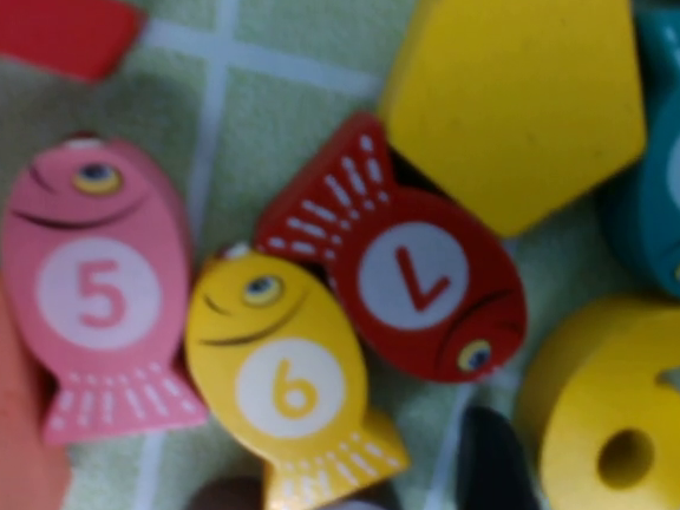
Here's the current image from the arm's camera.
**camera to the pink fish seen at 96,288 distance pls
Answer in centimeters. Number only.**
9.2

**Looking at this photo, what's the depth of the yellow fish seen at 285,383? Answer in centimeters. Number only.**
10.1

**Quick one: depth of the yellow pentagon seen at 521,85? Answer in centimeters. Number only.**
9.7

